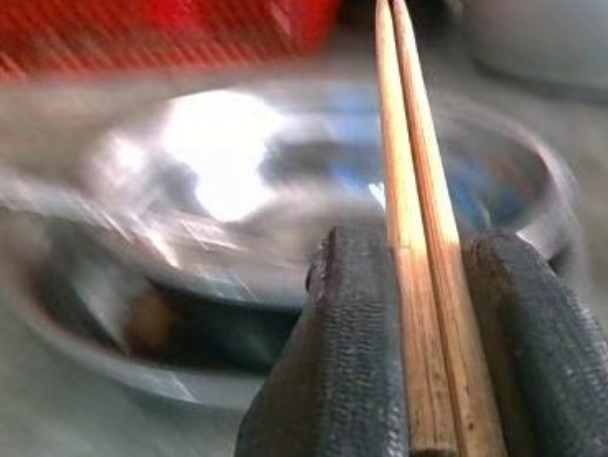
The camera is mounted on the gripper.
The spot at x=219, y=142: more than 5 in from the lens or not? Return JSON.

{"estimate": true}

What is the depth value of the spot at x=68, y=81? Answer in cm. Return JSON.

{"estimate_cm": 42.7}

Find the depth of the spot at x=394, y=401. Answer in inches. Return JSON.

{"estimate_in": 2.5}

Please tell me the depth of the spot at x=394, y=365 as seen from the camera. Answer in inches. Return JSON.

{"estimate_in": 2.6}

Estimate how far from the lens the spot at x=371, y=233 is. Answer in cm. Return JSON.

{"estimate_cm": 9.5}

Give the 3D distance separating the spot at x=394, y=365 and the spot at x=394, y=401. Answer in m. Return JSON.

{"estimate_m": 0.005}

